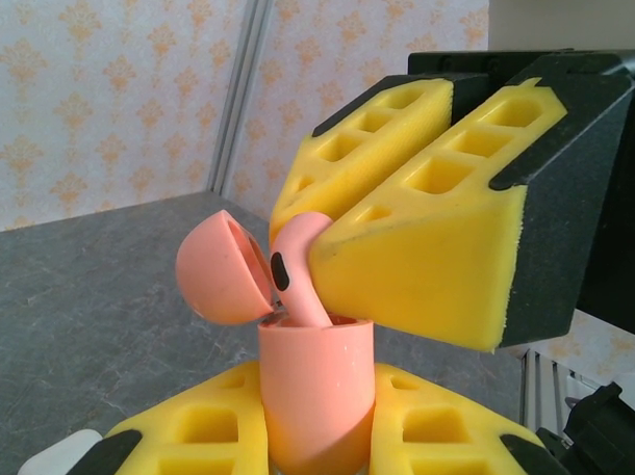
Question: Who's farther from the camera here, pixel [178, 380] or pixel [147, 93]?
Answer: Pixel [147, 93].

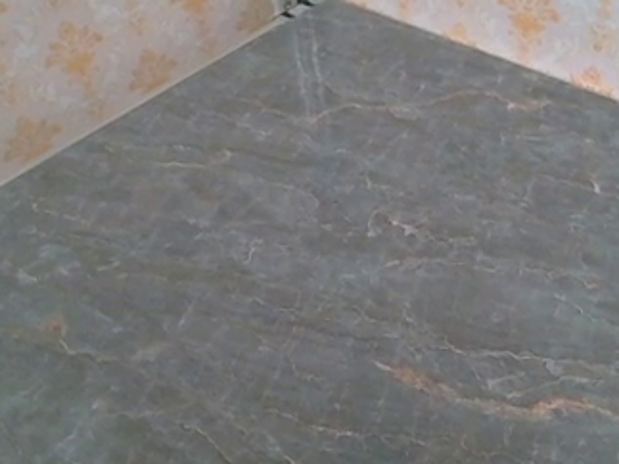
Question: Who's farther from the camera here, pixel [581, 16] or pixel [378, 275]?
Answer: Pixel [581, 16].

